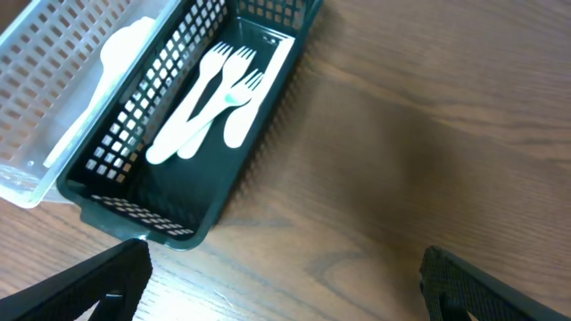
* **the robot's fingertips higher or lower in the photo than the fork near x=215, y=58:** lower
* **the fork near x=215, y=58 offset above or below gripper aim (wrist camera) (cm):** up by 3.7
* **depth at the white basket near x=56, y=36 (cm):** 29.9
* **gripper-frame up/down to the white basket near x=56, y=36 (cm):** up by 6.4
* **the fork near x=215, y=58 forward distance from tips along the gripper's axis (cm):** 29.4
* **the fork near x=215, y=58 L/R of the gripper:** left
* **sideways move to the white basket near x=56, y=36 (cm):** left by 23.7
